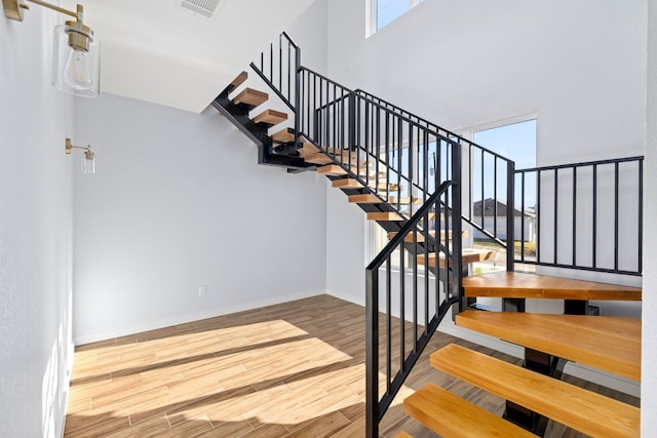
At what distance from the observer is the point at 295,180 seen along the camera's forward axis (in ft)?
16.5

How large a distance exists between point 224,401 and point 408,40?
4464mm

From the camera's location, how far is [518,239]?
119 inches

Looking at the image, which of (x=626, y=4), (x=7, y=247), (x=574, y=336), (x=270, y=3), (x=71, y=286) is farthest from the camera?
(x=71, y=286)

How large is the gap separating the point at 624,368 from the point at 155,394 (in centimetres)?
292

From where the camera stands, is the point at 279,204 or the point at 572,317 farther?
the point at 279,204

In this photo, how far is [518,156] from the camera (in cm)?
315

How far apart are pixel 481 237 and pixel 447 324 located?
1.12 m

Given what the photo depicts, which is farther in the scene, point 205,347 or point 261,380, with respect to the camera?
point 205,347

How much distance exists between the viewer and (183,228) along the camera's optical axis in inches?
157

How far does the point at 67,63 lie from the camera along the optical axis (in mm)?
948

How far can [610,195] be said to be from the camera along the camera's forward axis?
2.52 metres

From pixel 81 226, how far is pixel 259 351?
2.27 m

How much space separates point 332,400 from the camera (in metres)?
2.37

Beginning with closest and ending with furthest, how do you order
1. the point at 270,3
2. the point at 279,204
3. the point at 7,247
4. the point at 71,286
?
the point at 7,247, the point at 270,3, the point at 71,286, the point at 279,204

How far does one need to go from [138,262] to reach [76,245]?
597 mm

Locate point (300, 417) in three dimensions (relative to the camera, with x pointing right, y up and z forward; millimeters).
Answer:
(-194, -1368, 2170)

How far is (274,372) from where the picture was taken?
2.77 meters

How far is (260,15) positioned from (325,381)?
9.10 feet

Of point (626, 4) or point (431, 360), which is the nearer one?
point (431, 360)

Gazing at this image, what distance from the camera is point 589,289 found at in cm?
203

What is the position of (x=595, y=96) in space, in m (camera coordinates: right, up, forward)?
(2.20, 1.00, 2.60)

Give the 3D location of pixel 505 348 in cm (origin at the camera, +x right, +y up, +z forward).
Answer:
(175, -128, 312)
